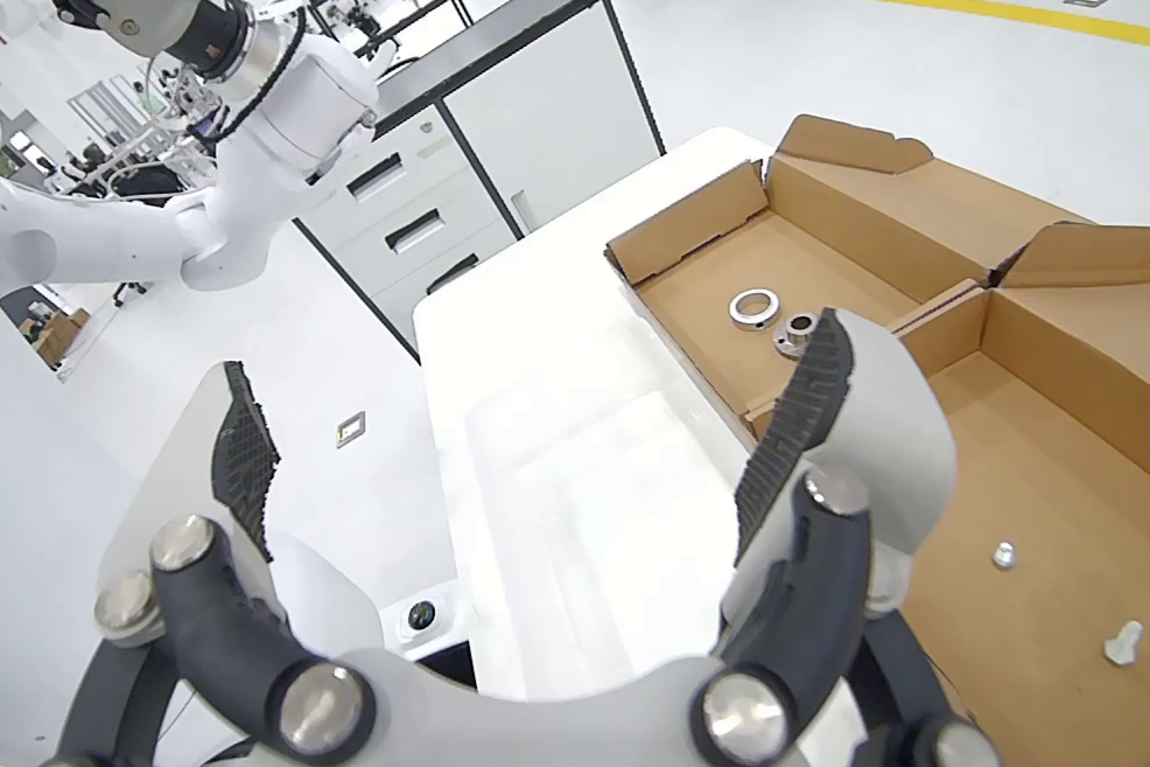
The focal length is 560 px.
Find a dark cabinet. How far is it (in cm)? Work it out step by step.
Pixel: (521, 83)
Edge pixels: (336, 268), (624, 37)
Apparent span = sqrt((624 - 336)**2 + (268 - 37)**2) = 369 px
Physical span ~ 71.4 cm
Distance from the camera = focal length * physical span / apparent span = 560 * 71.4 / 369 = 108.4 cm
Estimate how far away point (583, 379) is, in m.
0.638
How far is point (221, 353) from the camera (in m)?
2.815
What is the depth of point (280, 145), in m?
0.487
